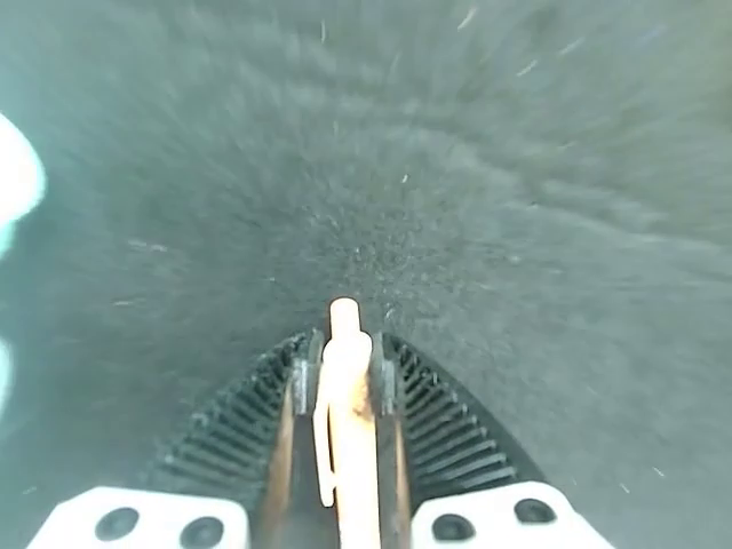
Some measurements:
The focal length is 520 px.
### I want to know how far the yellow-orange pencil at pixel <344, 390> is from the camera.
134 millimetres.

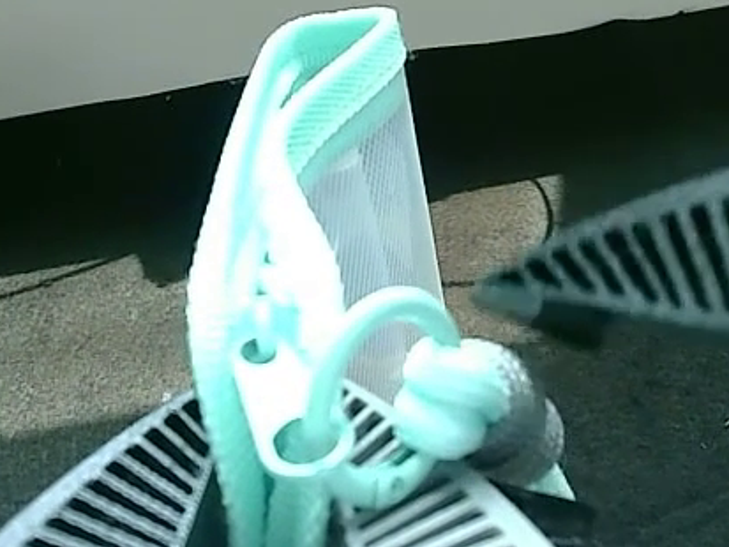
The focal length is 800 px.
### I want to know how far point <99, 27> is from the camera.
397 millimetres.

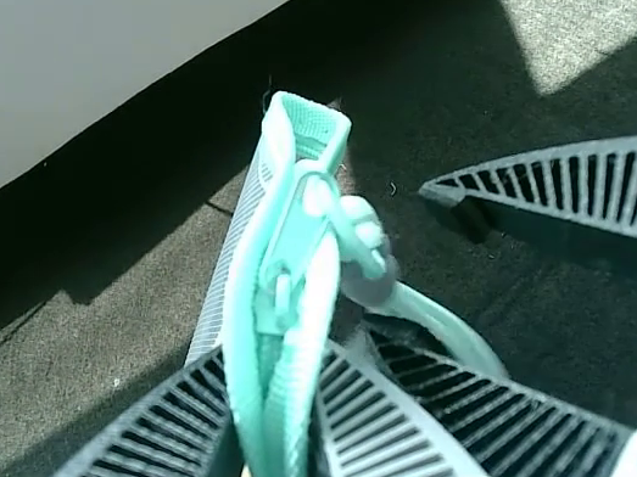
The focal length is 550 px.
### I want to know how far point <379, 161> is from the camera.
263 millimetres.

